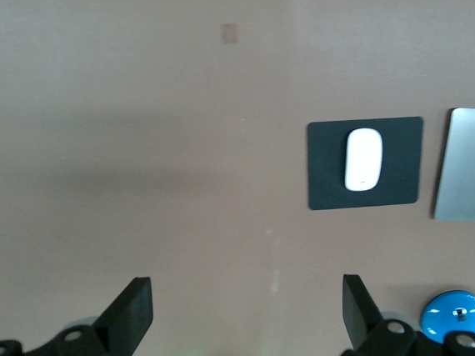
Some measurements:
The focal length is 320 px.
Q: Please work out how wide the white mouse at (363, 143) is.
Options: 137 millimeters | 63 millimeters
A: 63 millimeters
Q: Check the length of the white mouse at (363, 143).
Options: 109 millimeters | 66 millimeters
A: 109 millimeters
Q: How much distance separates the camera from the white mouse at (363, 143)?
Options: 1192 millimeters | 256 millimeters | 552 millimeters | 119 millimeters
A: 552 millimeters
